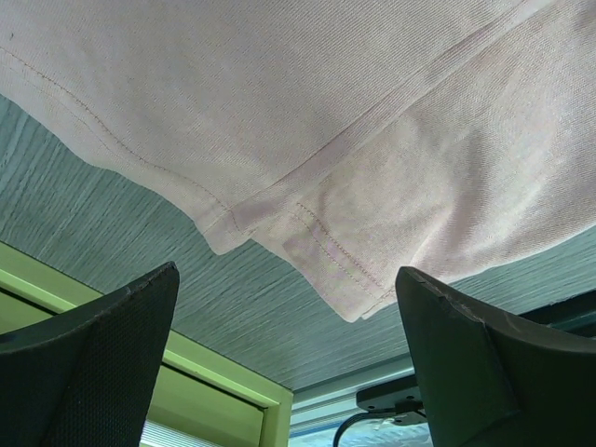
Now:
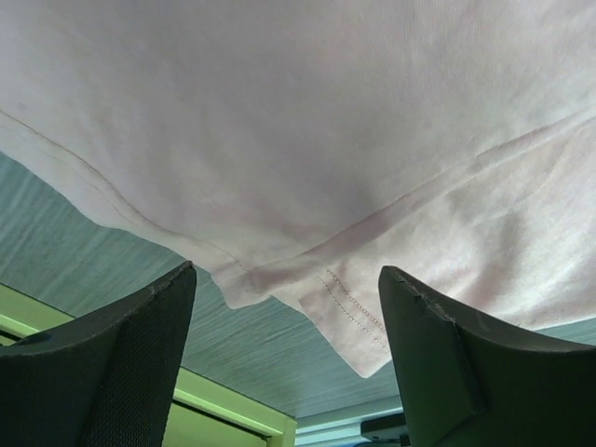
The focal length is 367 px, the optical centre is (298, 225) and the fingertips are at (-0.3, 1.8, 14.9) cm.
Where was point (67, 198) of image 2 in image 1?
[59, 138]
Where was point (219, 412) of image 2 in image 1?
[216, 380]
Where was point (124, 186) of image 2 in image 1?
[109, 118]
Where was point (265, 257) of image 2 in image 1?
[244, 192]
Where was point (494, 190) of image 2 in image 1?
[454, 106]
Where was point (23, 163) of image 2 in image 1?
[16, 101]
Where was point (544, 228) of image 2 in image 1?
[506, 145]
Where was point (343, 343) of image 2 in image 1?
[325, 285]
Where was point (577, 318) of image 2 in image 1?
[547, 245]
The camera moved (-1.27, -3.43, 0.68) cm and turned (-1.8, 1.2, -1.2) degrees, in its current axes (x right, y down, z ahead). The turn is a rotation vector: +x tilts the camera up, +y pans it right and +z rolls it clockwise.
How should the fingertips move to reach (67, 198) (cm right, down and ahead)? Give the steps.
In image 1: (59, 138)
Lens distortion: small
Without the rotation = (59, 138) rotated by (1.8, -1.2, 1.2) degrees = (48, 119)
Shift in y = 119 - 198 = -79 px
Pixels from centre = 119 - 225 = -106 px
Depth = (focal length * move down - pixels from centre * move ahead) / shift = (367 * (-3.43) - (-106) * 0.68) / (-79) = (-1258.81 - (-72.08)) / (-79) = -1186.73 / (-79) = 15.0 cm
Right of the camera = (x - centre x) * depth / focal length = (67 - 298) * 15.0 / 367 = -9.4 cm
Down from the camera = (y - centre y) * depth / focal length = (198 - 225) * 15.0 / 367 = -1.1 cm
From the fingertips = (right, down, depth) - fingertips = (-9.4, -1.1, 15.0) - (-0.3, 1.8, 14.9) = (-9.1, -2.9, 0.1) cm
Is that point where the fingertips would close? no
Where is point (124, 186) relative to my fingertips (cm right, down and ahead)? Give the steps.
In image 1: (109, 118)
Lens distortion: small
Without the rotation = (109, 118) rotated by (1.8, -1.2, 1.2) degrees = (100, 100)
Shift in y = 100 - 186 = -86 px
Pixels from centre = 100 - 225 = -125 px
Depth = (focal length * move down - pixels from centre * move ahead) / shift = (367 * (-3.43) - (-125) * 0.68) / (-86) = (-1258.81 - (-85)) / (-86) = -1173.81 / (-86) = 13.6 cm
Right of the camera = (x - centre x) * depth / focal length = (124 - 298) * 13.6 / 367 = -6.4 cm
Down from the camera = (y - centre y) * depth / focal length = (186 - 225) * 13.6 / 367 = -1.4 cm
From the fingertips = (right, down, depth) - fingertips = (-6.4, -1.4, 13.6) - (-0.3, 1.8, 14.9) = (-6.1, -3.2, -1.3) cm
Is that point where the fingertips would close? no
